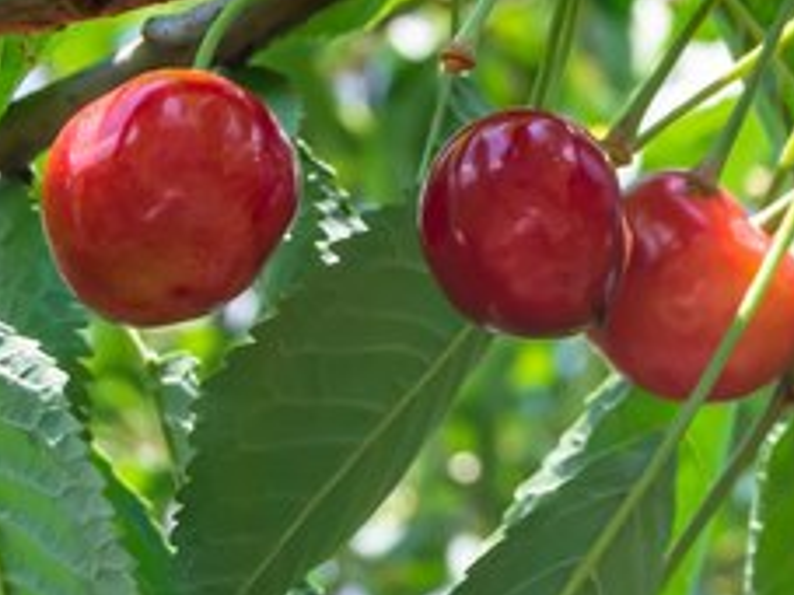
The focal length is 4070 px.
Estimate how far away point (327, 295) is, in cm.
36.8
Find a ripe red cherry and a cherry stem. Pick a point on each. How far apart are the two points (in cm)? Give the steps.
Ripe red cherry: pixel (166, 197), depth ~ 34.1 cm
Cherry stem: pixel (690, 33), depth ~ 37.4 cm
Difference across the image ~ 4.3 cm
Depth difference = 37.4 - 34.1 = 3.3 cm
Total distance = sqrt(difference across the image**2 + depth difference**2) = sqrt(4.3**2 + 3.3**2) = 5.4 cm
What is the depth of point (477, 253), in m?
0.34
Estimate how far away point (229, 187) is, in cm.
34.3
